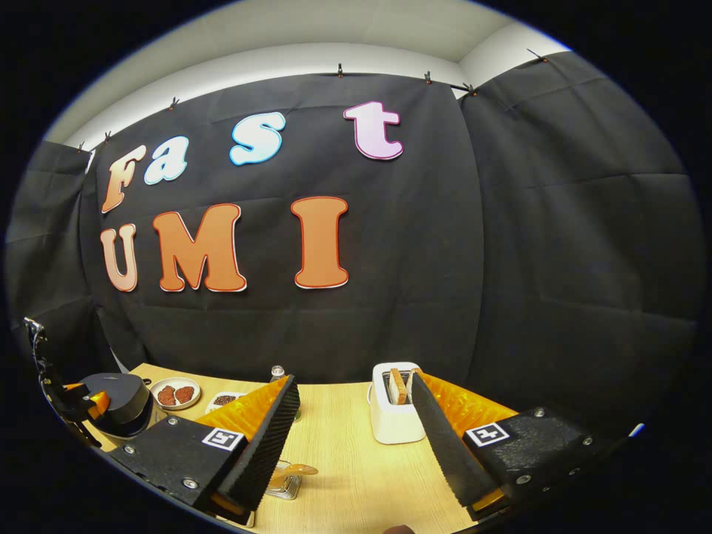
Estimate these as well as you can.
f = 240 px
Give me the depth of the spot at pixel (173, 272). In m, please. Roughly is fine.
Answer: 0.65 m
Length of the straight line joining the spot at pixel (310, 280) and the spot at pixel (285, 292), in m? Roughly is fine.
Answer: 0.09 m
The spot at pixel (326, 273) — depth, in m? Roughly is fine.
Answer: 0.69 m
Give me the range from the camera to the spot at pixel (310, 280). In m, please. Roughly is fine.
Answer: 0.69 m
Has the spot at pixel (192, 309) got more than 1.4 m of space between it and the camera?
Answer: No
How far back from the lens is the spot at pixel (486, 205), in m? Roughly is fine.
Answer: 0.70 m
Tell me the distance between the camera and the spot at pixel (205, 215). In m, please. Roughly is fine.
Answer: 0.63 m
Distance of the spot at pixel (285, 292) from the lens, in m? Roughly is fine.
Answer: 0.69 m
